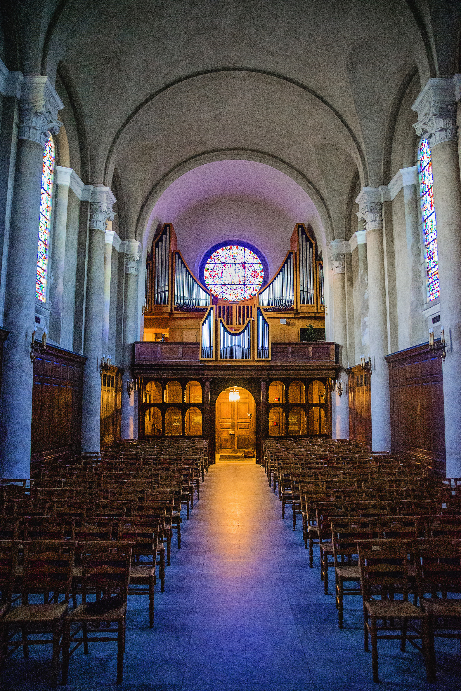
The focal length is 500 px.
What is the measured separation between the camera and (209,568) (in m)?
6.59

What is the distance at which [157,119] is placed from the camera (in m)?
19.2

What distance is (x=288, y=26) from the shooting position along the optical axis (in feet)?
49.8

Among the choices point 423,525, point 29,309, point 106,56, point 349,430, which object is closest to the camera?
point 423,525

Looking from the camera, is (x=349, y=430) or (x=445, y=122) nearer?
(x=445, y=122)

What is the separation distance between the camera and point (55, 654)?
11.9ft

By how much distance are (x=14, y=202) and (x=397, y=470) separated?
33.2 feet

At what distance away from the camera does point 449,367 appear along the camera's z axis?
34.6 ft

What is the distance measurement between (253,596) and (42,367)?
30.2 feet

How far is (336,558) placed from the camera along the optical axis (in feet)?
16.7

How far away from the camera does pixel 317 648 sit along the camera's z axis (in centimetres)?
427

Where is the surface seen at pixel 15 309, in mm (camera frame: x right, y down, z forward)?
(-4535, -752, 10469)

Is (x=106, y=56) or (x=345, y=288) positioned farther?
(x=345, y=288)

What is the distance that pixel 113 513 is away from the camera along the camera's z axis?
19.2 ft

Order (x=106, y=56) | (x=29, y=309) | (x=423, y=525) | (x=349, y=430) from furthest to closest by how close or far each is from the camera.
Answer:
(x=349, y=430) → (x=106, y=56) → (x=29, y=309) → (x=423, y=525)

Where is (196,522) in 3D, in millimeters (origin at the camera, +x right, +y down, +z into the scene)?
(-636, 3353, 9391)

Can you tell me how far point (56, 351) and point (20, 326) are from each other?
123 inches

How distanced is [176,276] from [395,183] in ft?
41.0

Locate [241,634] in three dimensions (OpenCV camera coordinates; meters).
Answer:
(0.10, 2.64, 4.54)

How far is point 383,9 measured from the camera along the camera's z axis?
41.3 ft

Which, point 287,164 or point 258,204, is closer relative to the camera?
point 287,164

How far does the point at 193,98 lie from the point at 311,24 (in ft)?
19.4

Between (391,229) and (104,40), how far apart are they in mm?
10480
